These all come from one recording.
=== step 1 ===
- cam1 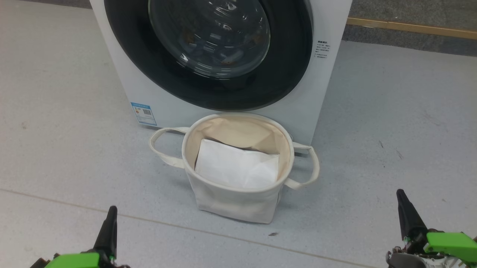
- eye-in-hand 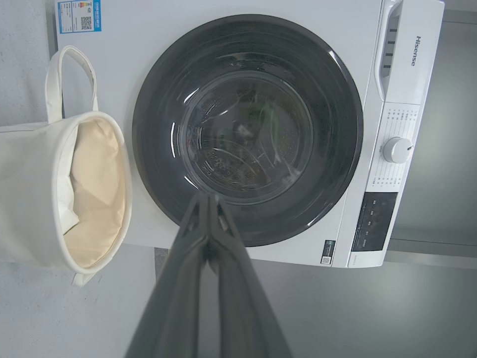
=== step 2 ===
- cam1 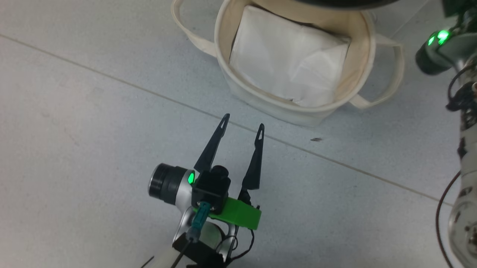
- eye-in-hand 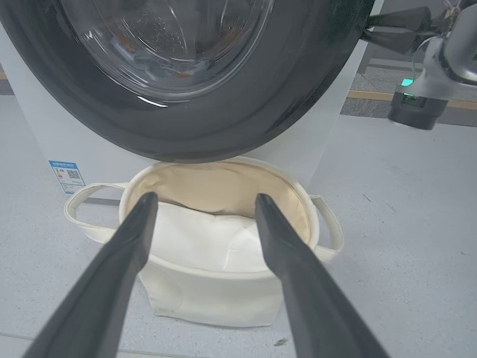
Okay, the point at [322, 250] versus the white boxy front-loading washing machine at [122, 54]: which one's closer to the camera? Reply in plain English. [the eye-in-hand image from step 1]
The white boxy front-loading washing machine at [122, 54] sits closer.
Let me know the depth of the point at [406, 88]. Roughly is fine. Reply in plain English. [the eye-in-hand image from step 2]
Looks like 10 inches.
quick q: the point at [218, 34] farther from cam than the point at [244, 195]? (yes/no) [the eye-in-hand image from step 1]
no
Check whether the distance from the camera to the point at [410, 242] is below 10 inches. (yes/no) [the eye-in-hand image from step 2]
no
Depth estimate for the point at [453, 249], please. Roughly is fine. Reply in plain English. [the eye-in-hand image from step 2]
The camera is 25 inches from the point at [453, 249].
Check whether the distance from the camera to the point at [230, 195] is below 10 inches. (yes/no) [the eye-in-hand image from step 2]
no
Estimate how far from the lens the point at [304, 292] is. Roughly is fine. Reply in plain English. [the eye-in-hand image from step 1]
The camera is 68 inches from the point at [304, 292].
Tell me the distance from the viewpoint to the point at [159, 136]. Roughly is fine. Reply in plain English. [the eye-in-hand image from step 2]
Roughly 16 inches from the viewpoint.
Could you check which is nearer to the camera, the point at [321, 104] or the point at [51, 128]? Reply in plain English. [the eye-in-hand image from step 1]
the point at [51, 128]
